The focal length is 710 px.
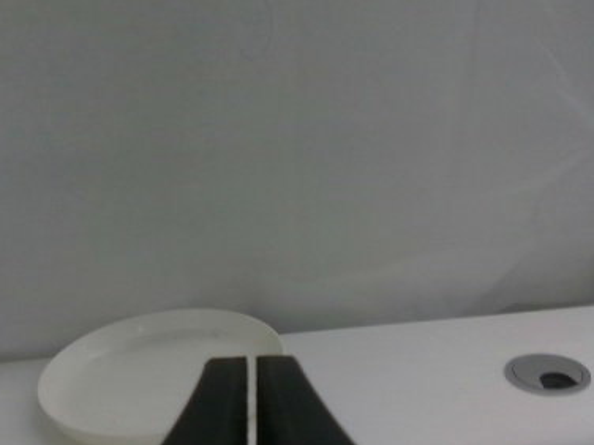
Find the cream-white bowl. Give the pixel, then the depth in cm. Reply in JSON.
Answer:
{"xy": [141, 377], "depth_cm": 54.2}

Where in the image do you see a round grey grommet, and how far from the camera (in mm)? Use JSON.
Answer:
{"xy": [547, 374], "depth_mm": 525}

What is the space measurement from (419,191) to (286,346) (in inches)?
6.80

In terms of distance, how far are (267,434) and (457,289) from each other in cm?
58.3

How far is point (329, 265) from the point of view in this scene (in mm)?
625

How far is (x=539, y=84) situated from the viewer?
61.6 cm

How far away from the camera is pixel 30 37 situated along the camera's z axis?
0.524 m

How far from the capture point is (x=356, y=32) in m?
0.566

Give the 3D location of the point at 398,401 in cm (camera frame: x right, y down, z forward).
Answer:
(6.9, 12.3, 50.1)

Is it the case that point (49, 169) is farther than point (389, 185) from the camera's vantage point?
No

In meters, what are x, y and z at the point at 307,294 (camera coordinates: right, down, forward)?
(0.009, 0.063, 0.629)

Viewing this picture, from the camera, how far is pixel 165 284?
1.981 feet

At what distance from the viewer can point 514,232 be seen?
25.69 inches

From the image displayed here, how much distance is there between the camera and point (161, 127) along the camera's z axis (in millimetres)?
562

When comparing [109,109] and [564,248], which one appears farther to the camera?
[564,248]

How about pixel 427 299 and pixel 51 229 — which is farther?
pixel 427 299

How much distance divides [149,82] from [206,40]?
5.5cm

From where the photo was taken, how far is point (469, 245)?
0.647m

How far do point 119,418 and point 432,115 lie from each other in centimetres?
34.3
